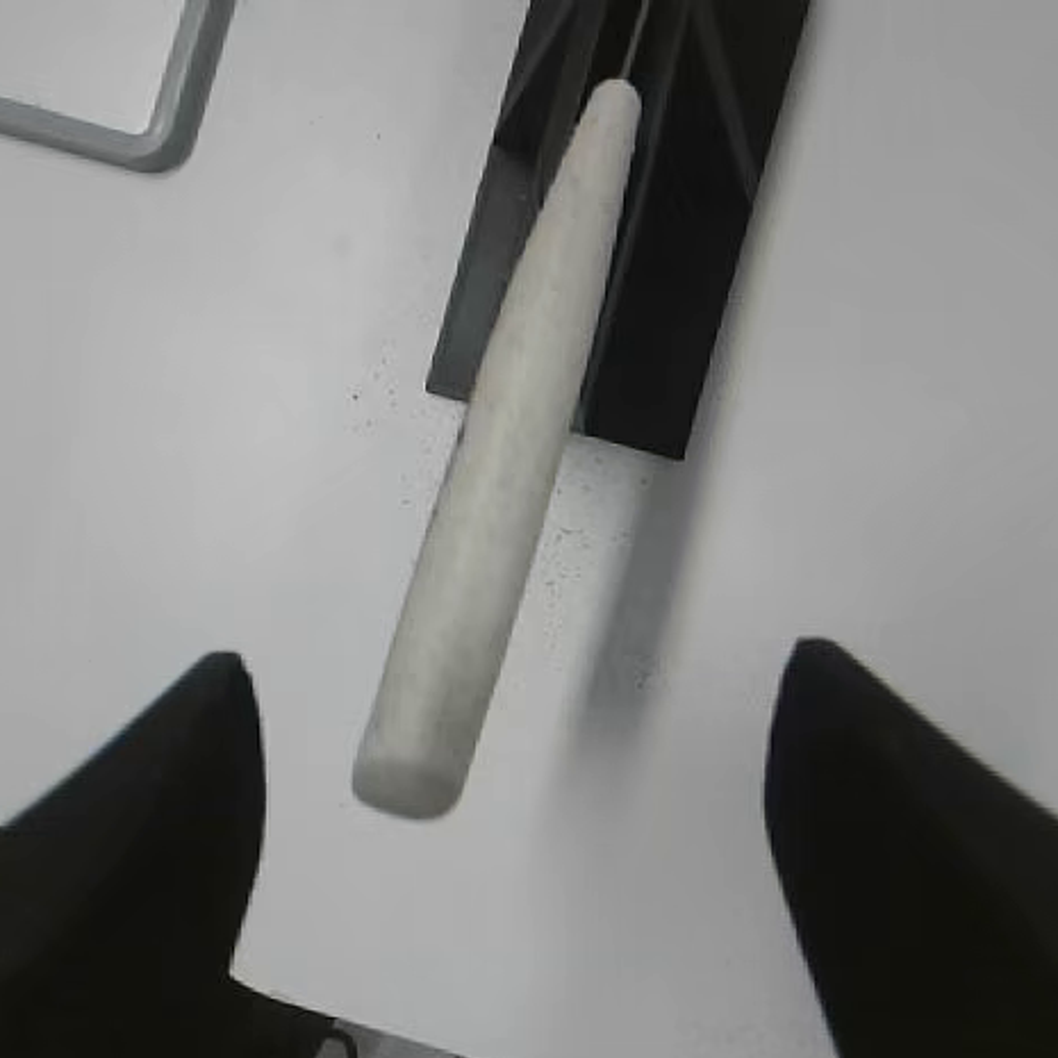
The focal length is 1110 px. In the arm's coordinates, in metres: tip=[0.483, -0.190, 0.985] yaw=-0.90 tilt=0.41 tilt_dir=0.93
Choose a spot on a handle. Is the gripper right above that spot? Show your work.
Handle: pixel (442, 670)
Where the gripper would land: (583, 572)
Gap right in the image ≈ -0.016 m
Gap up in the image ≈ -0.001 m
Image right, in the arm's axes = (cos(yaw), sin(yaw)) = (cos(-0.90), sin(-0.90)) = (0.622, -0.783)
Image up, in the arm's axes = (-sin(yaw), cos(yaw)) = (0.783, 0.622)
Move = gap right × image right + gap up × image up = -0.016 × (0.622, -0.783) + (-0.001) × (0.783, 0.622) = (-0.011, 0.012) m
Target = tip + move = (0.483, -0.190) + (-0.011, 0.012) = (0.472, -0.178) m
Distance to move = √((-0.011)² + 0.012²) = 0.016 m
Lined up (within 0.02 m)? 0.016 < 0.02, so yes
